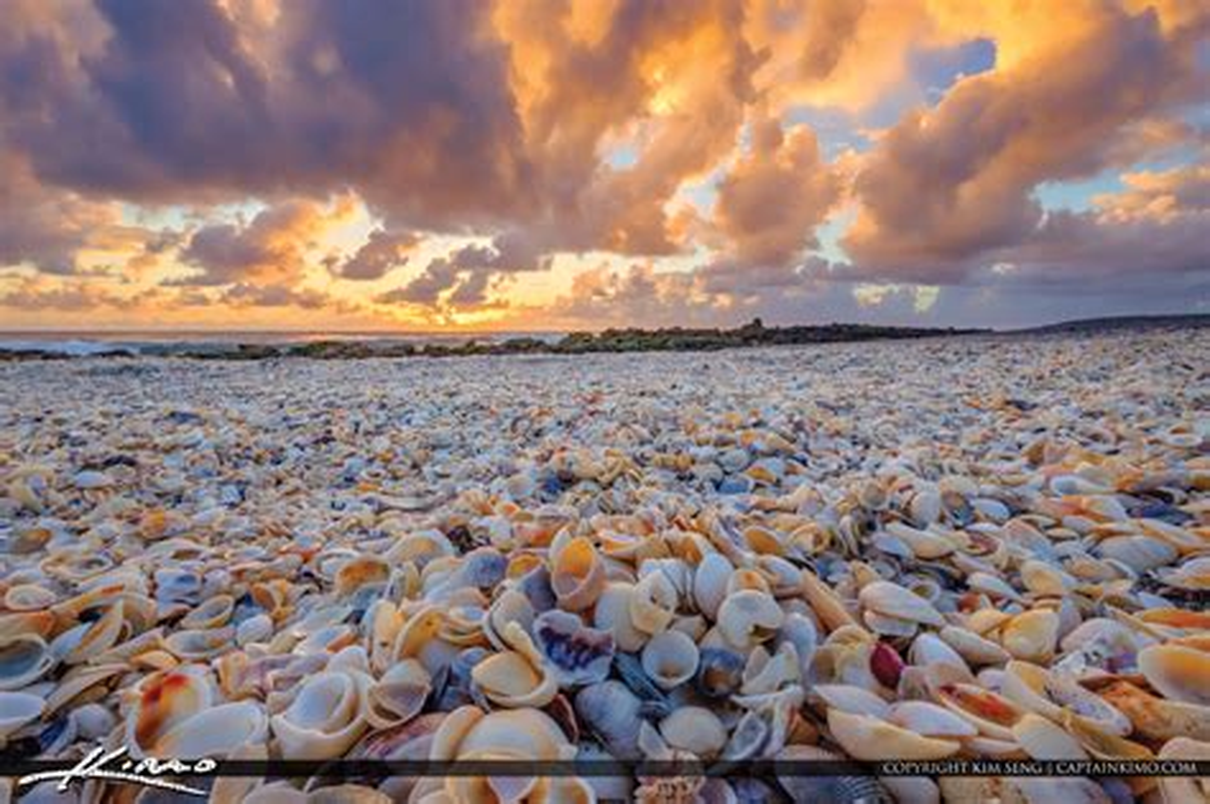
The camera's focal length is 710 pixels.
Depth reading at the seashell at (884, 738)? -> ~247mm
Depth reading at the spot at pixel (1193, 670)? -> ~277mm
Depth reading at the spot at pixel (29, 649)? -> ~331mm
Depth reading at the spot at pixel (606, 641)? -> ~298mm
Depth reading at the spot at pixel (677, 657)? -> ~299mm
